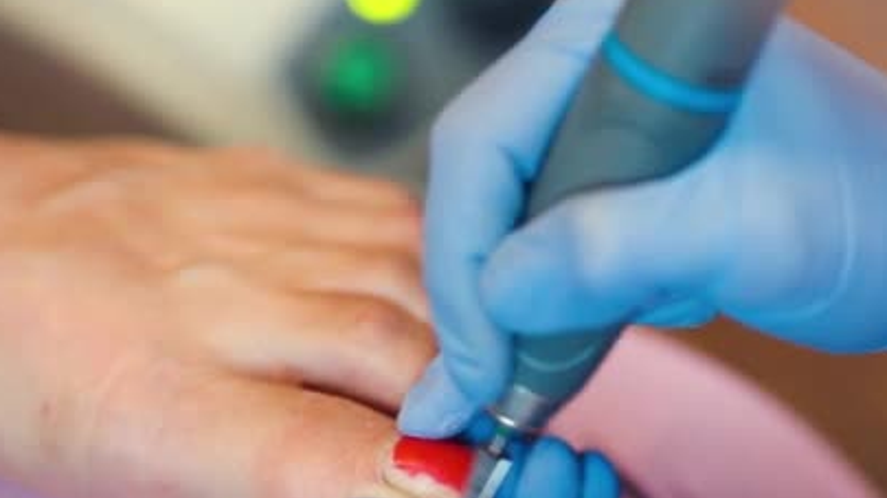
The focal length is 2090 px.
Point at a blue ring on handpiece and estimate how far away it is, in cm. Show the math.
Position in the image: (666, 82)
Opposite edges: (602, 53), (734, 110)
Apparent size = sqrt((734 - 602)^2 + (110 - 53)^2) = 144 px
Actual size: about 2.4 cm
Distance from the camera = focal length * actual size / apparent size = 2090 * 2.4 / 144 = 34.8 cm
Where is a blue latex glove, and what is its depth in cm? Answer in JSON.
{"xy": [784, 224], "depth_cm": 37.0}
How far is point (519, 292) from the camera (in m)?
0.372
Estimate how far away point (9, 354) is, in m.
0.473
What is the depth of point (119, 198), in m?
0.528
